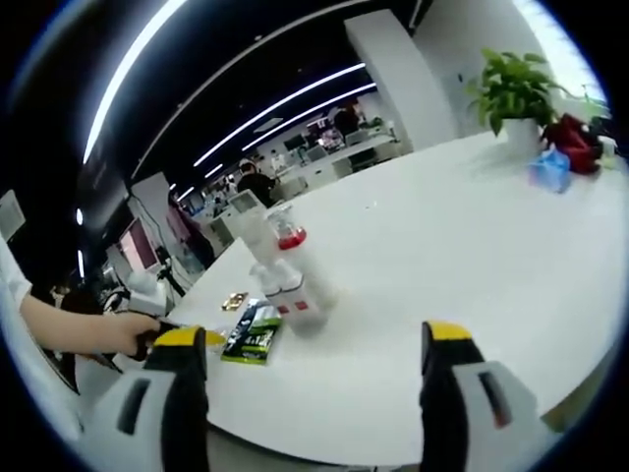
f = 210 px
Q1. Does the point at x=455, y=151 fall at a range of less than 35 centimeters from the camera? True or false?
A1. false

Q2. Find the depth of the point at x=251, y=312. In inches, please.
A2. Roughly 15.2 inches from the viewpoint.

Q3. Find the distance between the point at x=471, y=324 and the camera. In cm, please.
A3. It's roughly 16.2 centimeters from the lens.

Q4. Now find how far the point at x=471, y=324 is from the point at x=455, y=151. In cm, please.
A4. I get 82.0 centimeters.

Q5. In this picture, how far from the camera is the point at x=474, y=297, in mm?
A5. 186 millimeters or so.

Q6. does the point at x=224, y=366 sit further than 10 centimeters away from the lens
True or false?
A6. true

